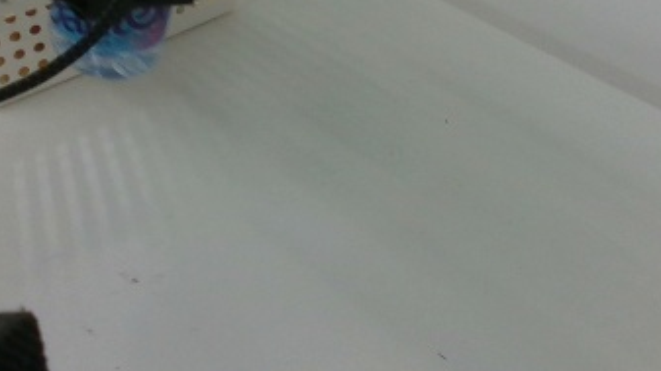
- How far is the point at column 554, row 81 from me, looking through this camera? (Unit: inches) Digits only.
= 28.3
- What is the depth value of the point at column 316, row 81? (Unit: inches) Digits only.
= 28.0
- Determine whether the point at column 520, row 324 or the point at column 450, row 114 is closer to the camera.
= point at column 520, row 324
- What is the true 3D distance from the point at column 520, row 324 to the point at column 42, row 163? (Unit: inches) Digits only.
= 13.7
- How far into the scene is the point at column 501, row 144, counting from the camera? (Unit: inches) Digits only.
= 26.0
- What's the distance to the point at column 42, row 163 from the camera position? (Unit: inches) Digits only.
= 25.2
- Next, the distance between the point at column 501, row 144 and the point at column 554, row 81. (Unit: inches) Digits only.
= 3.8
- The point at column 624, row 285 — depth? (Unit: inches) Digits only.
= 22.3
